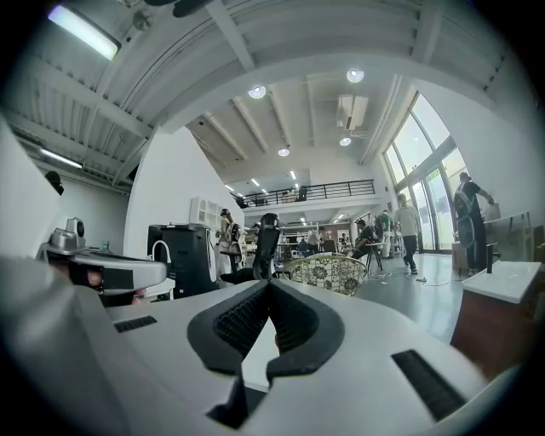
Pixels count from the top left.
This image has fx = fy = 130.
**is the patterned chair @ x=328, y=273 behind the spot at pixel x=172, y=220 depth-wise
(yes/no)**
no

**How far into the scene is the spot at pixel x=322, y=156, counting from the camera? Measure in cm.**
around 583.6 cm

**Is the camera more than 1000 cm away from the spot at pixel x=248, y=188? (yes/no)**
no

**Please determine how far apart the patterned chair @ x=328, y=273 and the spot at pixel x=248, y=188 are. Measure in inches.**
around 279.7 in

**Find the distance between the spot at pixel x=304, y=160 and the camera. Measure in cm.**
around 609.1 cm

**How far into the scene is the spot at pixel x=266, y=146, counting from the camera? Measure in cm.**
around 640.9 cm

